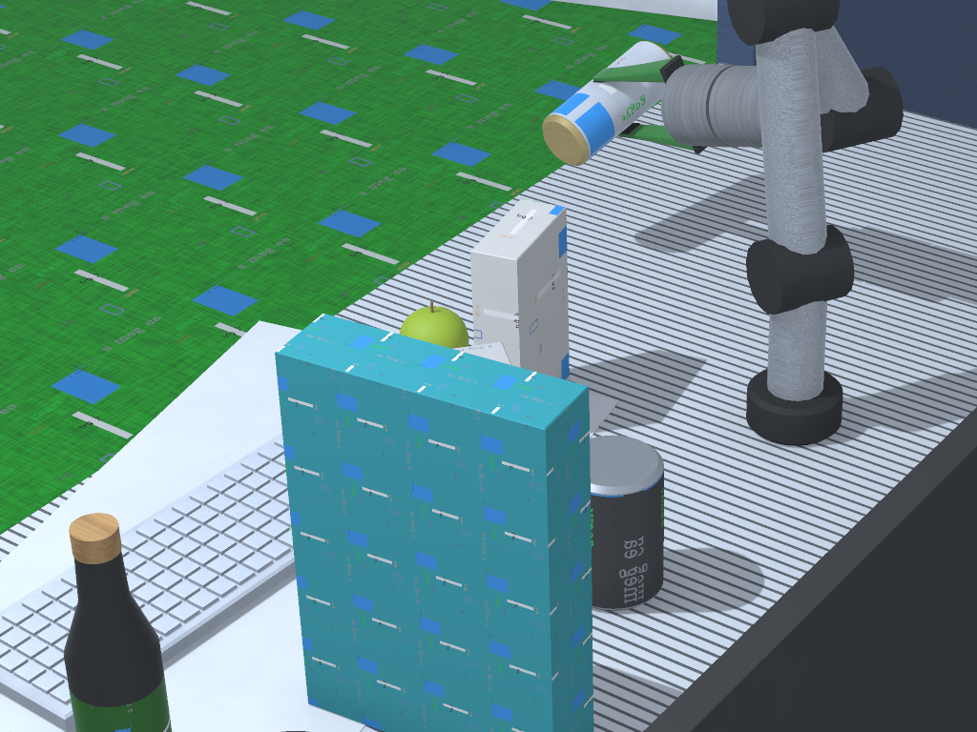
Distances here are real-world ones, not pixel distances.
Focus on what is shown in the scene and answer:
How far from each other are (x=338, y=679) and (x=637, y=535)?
0.241m

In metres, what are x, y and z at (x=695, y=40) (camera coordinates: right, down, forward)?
(0.406, -0.641, 4.640)

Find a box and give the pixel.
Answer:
[525, 288]

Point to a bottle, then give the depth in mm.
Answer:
[111, 640], 1450 mm

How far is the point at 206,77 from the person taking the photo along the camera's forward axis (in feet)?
14.988

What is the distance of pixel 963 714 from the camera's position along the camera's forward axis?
1.544 meters

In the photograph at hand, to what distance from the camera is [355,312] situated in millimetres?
2105

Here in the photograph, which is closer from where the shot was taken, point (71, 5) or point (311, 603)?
point (311, 603)

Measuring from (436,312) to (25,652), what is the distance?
1.614 feet

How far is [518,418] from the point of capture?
1414 mm

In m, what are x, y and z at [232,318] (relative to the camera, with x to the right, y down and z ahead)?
(-0.410, -0.075, 3.772)

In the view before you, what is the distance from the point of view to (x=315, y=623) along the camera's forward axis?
1.596 m

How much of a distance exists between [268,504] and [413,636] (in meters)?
0.304

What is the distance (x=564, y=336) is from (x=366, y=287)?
6.284 ft

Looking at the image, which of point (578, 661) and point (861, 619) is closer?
point (861, 619)

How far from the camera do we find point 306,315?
12.382 feet

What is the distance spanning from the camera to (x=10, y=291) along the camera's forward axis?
387.4cm

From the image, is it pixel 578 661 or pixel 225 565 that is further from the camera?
pixel 225 565

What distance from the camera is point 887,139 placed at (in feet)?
7.750
